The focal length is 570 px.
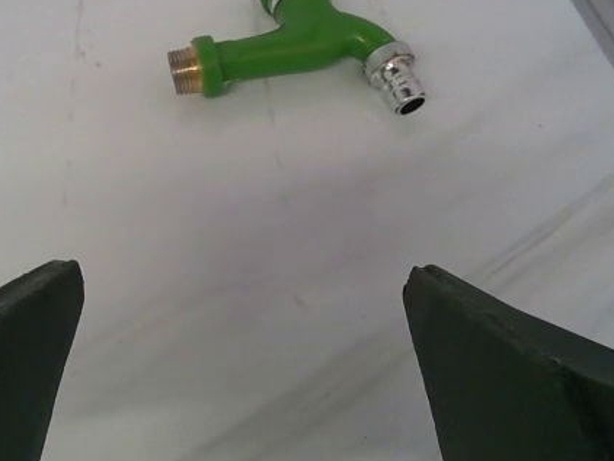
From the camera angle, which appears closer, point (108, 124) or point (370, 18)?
point (108, 124)

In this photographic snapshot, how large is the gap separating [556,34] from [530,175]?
92mm

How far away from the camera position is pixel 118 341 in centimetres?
22.6

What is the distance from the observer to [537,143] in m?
0.279

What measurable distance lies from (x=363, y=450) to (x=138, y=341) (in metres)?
0.096

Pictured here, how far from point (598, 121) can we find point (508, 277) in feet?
0.327

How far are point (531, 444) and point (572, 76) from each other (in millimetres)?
255

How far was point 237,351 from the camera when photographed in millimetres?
232

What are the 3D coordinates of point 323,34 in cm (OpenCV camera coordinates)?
(0.7, -8.9, 25.9)

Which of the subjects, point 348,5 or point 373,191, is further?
point 348,5

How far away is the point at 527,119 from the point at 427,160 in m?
0.057

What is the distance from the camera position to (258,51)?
0.251 m

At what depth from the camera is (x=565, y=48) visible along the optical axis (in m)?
0.307

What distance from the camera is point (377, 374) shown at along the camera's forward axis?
23.6 cm

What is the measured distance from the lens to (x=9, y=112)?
0.844 feet

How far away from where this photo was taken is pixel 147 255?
24.1 centimetres

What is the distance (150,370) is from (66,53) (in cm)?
16.2

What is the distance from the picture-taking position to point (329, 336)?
239mm

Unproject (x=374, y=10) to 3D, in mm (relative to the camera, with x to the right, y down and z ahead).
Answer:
(35, -115, 300)

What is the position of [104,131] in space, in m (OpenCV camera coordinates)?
(-0.094, -0.046, 0.257)

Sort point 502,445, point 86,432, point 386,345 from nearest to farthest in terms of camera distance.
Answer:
point 502,445, point 86,432, point 386,345

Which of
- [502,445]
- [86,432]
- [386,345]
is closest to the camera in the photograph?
[502,445]

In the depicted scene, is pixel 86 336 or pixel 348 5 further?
pixel 348 5
